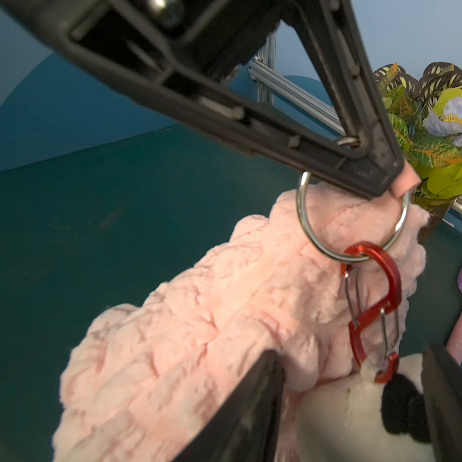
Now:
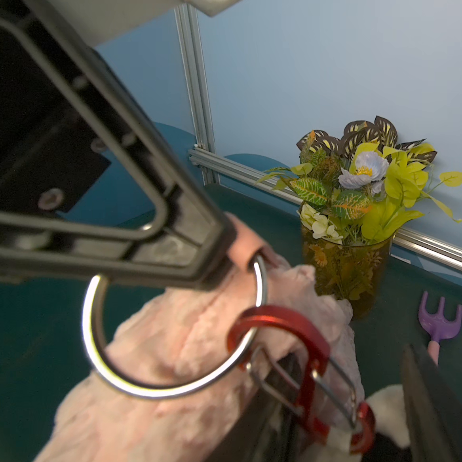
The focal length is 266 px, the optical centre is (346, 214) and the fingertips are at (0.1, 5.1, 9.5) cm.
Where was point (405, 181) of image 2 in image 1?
out of view
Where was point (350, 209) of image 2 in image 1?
[435, 157]
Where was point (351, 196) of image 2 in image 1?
[437, 143]
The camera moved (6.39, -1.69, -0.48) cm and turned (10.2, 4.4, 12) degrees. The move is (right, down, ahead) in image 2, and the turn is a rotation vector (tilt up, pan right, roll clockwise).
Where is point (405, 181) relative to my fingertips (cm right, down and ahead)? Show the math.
Same point in image 1: out of view, so can't triangulate
Estimated depth ~ 32.6 cm
Right of the camera ~ 7.3 cm
Down from the camera ~ -3.7 cm
From the fingertips = (right, down, depth) - fingertips = (7.3, -3.7, 32.6) - (0.1, 5.1, 9.5) = (7.2, -8.8, 23.1) cm
Between the fingers? no
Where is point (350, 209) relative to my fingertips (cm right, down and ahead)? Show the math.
Same point in image 1: (435, 157)
Lens distortion: small
With the camera's turn undone = (435, 157) rotated by (-10.2, -4.4, -12) degrees = (403, 191)
Disparity in x = 403 - 350 = 53 px
Pixels from centre = 403 - 346 = 57 px
Depth = (focal length * move right - pixels from centre * move ahead) / disparity = (266 * 6.39 - 57 * (-0.48)) / 53 = (1699.74 - (-27.36)) / 53 = 1727.1 / 53 = 32.6 cm
Right of the camera = (x - centre x) * depth / focal length = (350 - 346) * 32.6 / 266 = 0.5 cm
Down from the camera = (y - centre y) * depth / focal length = (209 - 214) * 32.6 / 266 = -0.6 cm
From the fingertips = (right, down, depth) - fingertips = (0.5, -0.6, 32.6) - (0.1, 5.1, 9.5) = (0.4, -5.7, 23.1) cm
Between the fingers? no
